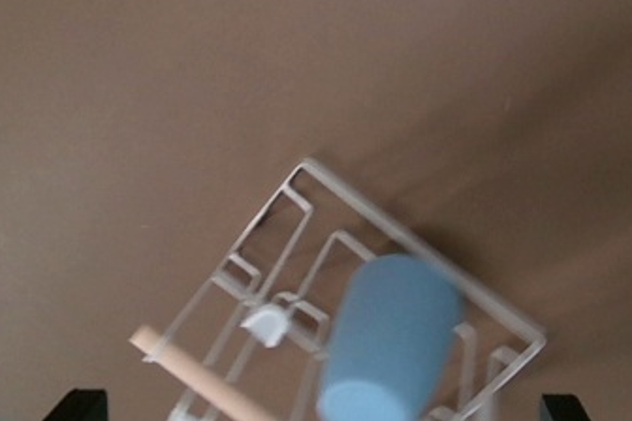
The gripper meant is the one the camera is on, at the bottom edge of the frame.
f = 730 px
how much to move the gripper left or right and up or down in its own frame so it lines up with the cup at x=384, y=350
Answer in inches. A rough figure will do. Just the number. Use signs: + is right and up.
1, -4
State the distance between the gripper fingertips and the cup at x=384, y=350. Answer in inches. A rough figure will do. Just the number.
11
